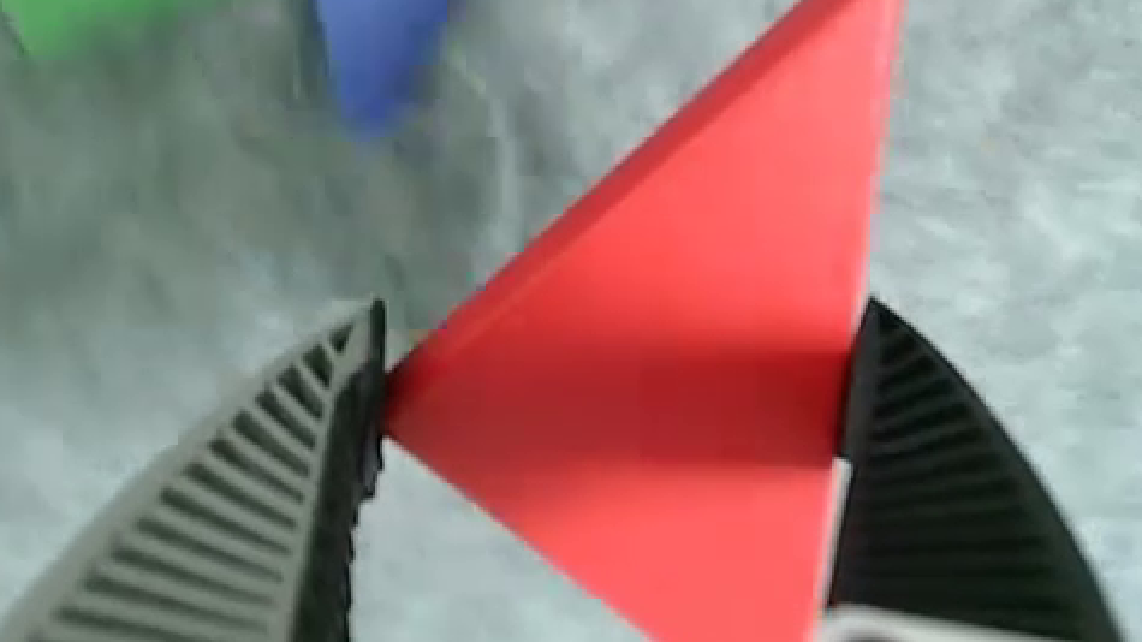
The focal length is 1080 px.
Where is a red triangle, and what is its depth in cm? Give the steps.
Pixel: (628, 397)
Edges: (482, 290), (848, 346)
Apparent size = √((848 − 482)² + (346 − 290)²) = 370 px
Real size ≈ 4.0 cm
Distance from the camera = focal length × real size ÷ apparent size = 1080 × 4.0 ÷ 370 = 11.7 cm
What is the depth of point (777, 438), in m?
0.123
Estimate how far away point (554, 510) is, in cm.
12.5
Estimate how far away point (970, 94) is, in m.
0.169
